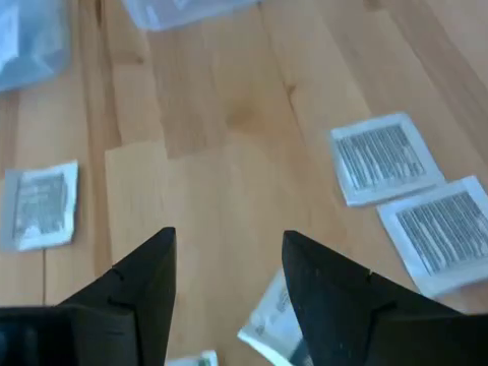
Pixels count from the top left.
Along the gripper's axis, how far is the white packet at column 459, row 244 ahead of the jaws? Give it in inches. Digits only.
2.0
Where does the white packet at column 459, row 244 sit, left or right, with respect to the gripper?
right
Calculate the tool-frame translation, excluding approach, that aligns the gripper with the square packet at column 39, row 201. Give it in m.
left 0.121, then down 0.030
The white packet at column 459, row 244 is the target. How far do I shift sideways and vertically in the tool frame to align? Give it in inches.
right 4.8, then down 1.2
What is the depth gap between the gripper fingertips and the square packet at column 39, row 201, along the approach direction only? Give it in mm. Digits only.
107
